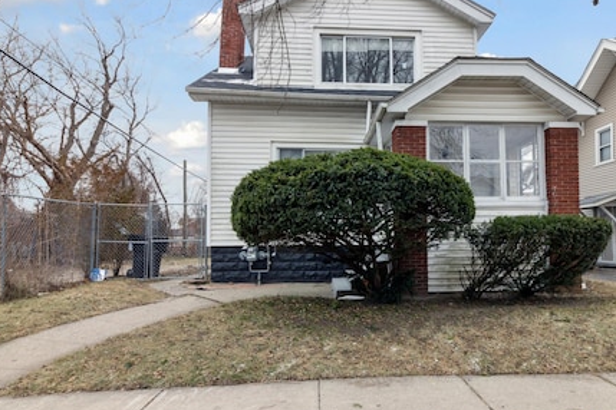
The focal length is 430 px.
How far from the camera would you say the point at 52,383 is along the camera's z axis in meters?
4.12

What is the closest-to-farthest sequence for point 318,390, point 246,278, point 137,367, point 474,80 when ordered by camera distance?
point 318,390 < point 137,367 < point 474,80 < point 246,278

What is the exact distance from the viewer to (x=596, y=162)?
16698 mm

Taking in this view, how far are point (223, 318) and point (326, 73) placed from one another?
23.1 feet

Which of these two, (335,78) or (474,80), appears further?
(335,78)

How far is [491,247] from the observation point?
6422 mm

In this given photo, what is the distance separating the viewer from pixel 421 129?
7.55 metres

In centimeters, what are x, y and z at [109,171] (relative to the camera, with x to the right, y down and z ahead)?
(-685, -114, 1577)

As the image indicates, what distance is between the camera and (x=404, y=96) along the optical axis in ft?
23.9

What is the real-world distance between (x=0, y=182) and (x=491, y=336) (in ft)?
53.5

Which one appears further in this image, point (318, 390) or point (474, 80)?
point (474, 80)

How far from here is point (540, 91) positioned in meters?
7.31

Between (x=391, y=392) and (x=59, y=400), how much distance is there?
2.83 m

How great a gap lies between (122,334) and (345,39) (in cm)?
854

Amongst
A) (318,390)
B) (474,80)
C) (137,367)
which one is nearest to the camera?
(318,390)

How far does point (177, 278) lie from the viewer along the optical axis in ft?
38.1

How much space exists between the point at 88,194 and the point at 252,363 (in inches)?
466

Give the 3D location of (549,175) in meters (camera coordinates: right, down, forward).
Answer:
(4.45, -0.54, 7.47)

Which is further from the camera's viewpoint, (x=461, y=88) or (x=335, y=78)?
(x=335, y=78)

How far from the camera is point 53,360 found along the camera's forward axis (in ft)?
15.6

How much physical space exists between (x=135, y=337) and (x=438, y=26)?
10012mm

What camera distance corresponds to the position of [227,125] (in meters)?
9.89

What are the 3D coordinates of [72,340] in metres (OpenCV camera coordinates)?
(-2.89, 1.70, 5.50)
